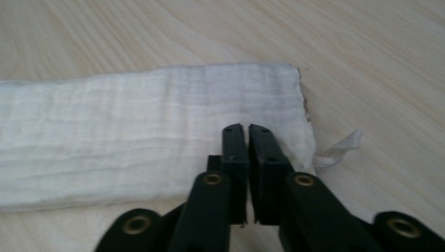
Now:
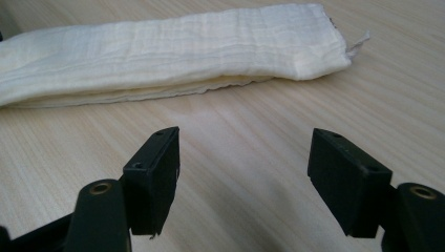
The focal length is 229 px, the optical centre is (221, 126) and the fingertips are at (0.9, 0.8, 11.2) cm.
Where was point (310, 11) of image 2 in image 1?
[277, 82]
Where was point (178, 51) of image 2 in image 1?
[70, 144]
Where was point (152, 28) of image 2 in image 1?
[38, 101]
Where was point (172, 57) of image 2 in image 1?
[56, 158]
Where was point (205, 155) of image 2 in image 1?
out of view
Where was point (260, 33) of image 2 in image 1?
[198, 113]
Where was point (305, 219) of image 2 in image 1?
out of view
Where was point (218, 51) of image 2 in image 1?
[124, 154]
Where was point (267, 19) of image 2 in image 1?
[212, 89]
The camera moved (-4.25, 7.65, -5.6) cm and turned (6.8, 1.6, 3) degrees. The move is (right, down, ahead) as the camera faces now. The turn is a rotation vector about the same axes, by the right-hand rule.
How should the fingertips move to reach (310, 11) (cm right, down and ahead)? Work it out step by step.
In image 1: (277, 82)
Lens distortion: small
Corrected for the turn = (277, 82) rotated by (-6.8, -1.6, -3) degrees = (268, 107)
Shift in y = 107 - 11 = 96 px
Pixels from centre = 107 - 126 = -19 px
Depth = (focal length · move down - pixels from centre · move ahead) / shift = (229 · 7.65 - (-19) · (-5.6)) / 96 = (1751.85 - 106.4) / 96 = 1645.45 / 96 = 17.1 cm
Right of the camera = (x - centre x) · depth / focal length = (310 - 221) · 17.1 / 229 = 6.6 cm
Down from the camera = (y - centre y) · depth / focal length = (11 - 126) · 17.1 / 229 = -8.6 cm
From the fingertips = (right, down, depth) - fingertips = (6.6, -8.6, 17.1) - (0.9, 0.8, 11.2) = (5.7, -9.4, 5.9) cm
Between the fingers? no
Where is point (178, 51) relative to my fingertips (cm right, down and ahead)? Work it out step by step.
In image 1: (70, 144)
Lens distortion: small
Corrected for the turn = (70, 144) rotated by (-6.8, -1.6, -3) degrees = (60, 181)
Shift in y = 181 - 51 = 130 px
Pixels from centre = 181 - 126 = 55 px
Depth = (focal length · move down - pixels from centre · move ahead) / shift = (229 · 7.65 - 55 · (-5.6)) / 130 = (1751.85 - (-308)) / 130 = 2059.85 / 130 = 15.8 cm
Right of the camera = (x - centre x) · depth / focal length = (178 - 221) · 15.8 / 229 = -3.0 cm
Down from the camera = (y - centre y) · depth / focal length = (51 - 126) · 15.8 / 229 = -5.2 cm
From the fingertips = (right, down, depth) - fingertips = (-3.0, -5.2, 15.8) - (0.9, 0.8, 11.2) = (-3.9, -6.0, 4.6) cm
Between the fingers? no
